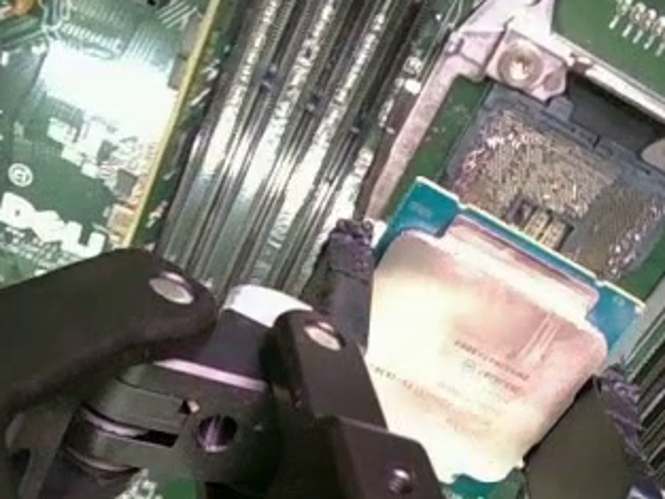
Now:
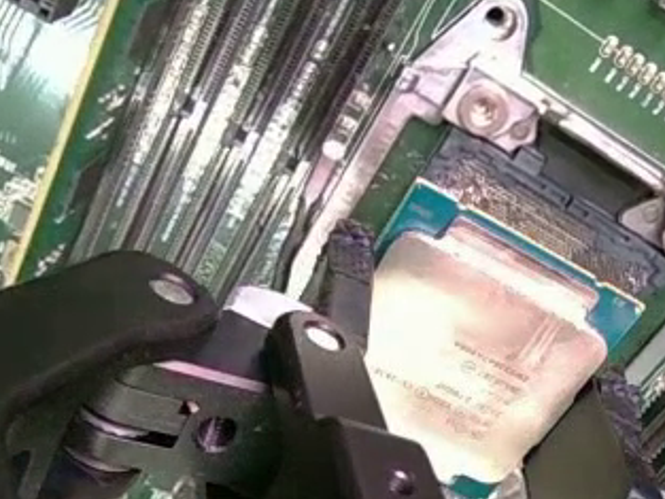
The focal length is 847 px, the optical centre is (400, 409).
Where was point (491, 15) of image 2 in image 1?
out of view
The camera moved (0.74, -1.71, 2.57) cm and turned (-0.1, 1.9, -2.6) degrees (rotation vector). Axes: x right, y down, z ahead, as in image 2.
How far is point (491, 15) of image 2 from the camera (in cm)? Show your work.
In image 1: out of view, so can't triangulate
Depth by eye ~ 14.2 cm
